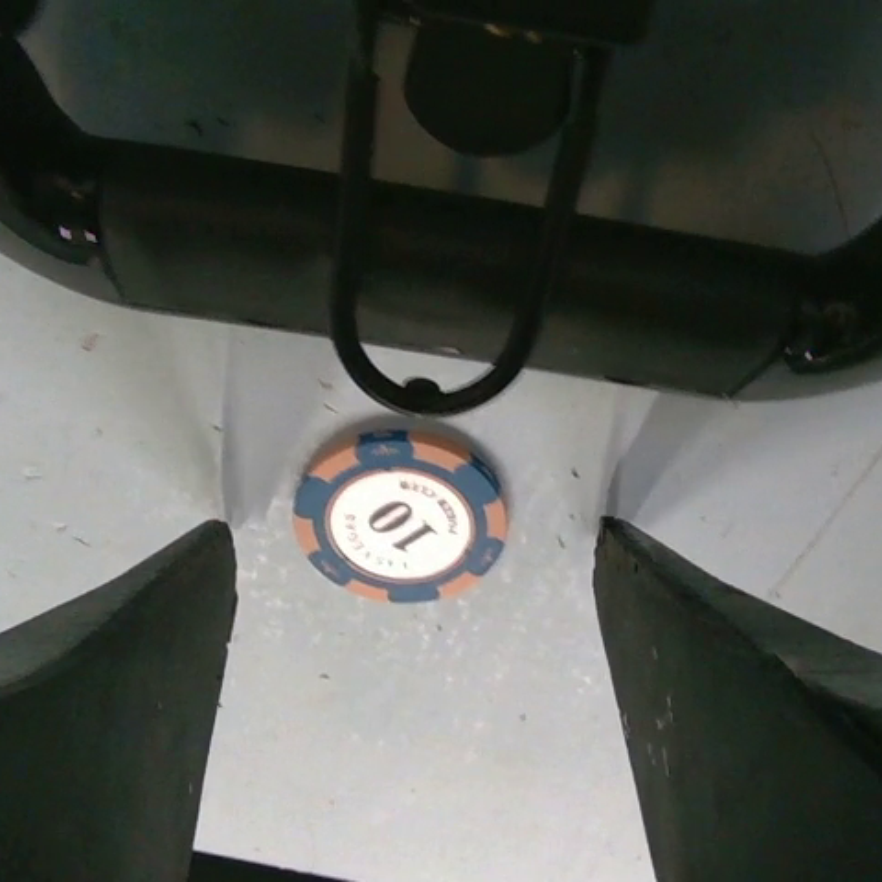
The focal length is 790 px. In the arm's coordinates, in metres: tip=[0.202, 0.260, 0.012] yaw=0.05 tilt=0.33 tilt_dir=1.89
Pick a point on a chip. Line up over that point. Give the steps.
Chip: pixel (401, 509)
Going straight down, the gripper lands at: (414, 532)
Gap right in the image ≈ -0.003 m
Gap up in the image ≈ 0.005 m
Image right, in the arm's axes = (cos(yaw), sin(yaw)) = (cos(0.05), sin(0.05)) = (0.999, 0.050)
Image up, in the arm's axes = (-sin(yaw), cos(yaw)) = (-0.050, 0.999)
Move = gap right × image right + gap up × image up = -0.003 × (0.999, 0.050) + 0.005 × (-0.050, 0.999) = (-0.003, 0.005) m
New position = tip + move = (0.202, 0.260) + (-0.003, 0.005) = (0.199, 0.265) m
Distance to move = √((-0.003)² + 0.005²) = 0.006 m
Lined up already (within 0.02 m)? 0.006 < 0.02, so yes
